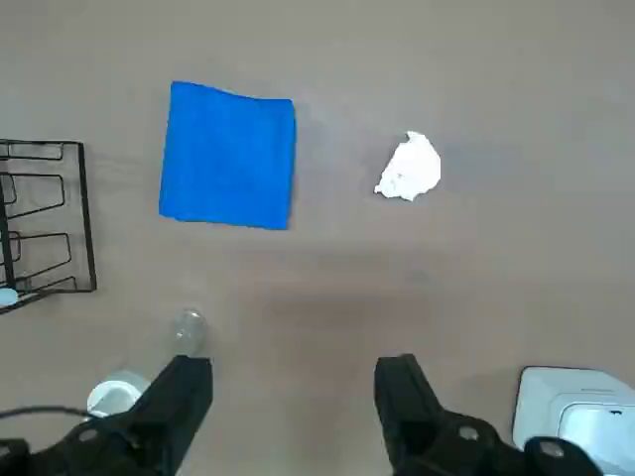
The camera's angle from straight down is 8 deg.
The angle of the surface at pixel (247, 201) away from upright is 87 deg.
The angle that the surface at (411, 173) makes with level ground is 11 deg.
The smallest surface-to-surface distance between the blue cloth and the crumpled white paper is 12 centimetres.
